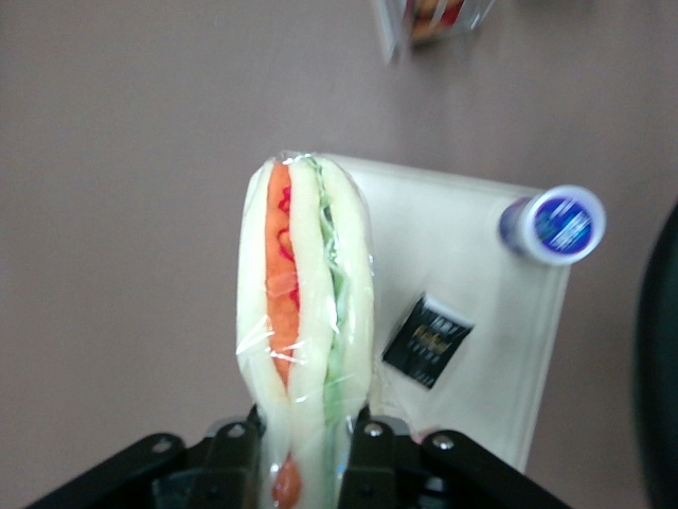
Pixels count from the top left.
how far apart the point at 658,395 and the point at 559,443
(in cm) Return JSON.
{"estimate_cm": 24.4}
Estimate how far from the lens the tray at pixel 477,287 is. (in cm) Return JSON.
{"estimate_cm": 38.5}
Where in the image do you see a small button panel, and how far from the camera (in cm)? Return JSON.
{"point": null, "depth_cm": null}
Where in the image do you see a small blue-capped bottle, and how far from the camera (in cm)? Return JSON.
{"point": [553, 225], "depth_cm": 29.6}
